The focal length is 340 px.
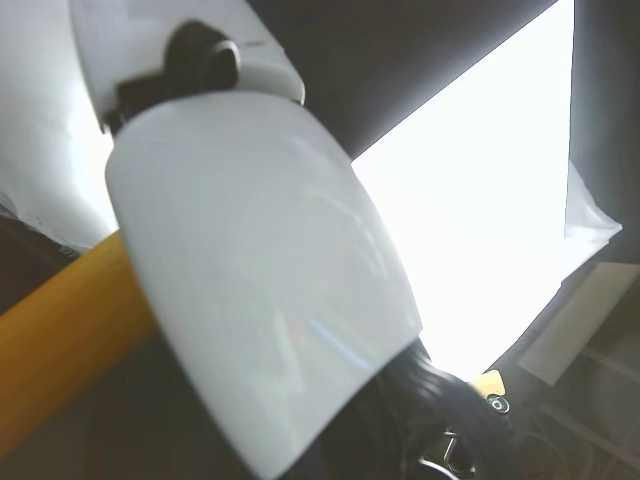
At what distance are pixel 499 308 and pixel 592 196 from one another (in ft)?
0.87

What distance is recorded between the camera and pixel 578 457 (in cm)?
160.7

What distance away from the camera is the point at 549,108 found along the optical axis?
42.7 cm

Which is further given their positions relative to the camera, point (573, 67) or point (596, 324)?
point (596, 324)

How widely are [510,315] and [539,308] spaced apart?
0.10 m

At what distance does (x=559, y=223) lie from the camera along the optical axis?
22.43 inches

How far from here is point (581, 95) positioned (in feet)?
1.45

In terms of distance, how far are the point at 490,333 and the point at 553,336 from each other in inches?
53.92

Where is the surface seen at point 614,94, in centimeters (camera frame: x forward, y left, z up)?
(44.4, -38.9, 24.1)

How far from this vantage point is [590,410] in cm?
163.4

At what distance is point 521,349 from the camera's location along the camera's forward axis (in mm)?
1682

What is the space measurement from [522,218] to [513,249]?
0.178 feet

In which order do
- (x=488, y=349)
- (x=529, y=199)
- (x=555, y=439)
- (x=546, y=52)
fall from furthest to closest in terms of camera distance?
(x=555, y=439) > (x=488, y=349) > (x=529, y=199) > (x=546, y=52)

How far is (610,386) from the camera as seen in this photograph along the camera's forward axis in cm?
163.6

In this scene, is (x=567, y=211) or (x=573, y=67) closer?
(x=573, y=67)

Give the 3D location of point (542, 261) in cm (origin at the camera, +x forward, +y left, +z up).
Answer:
(59.8, -38.5, 1.3)

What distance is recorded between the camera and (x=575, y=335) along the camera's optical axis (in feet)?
5.42

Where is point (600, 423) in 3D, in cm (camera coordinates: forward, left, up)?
(161.6, -134.7, -78.1)

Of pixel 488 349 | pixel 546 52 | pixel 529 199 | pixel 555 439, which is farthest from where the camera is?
pixel 555 439

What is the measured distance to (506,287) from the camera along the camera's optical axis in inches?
22.73

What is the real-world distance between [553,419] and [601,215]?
1510 mm

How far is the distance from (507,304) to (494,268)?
0.358 ft

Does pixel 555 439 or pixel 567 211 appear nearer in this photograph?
pixel 567 211
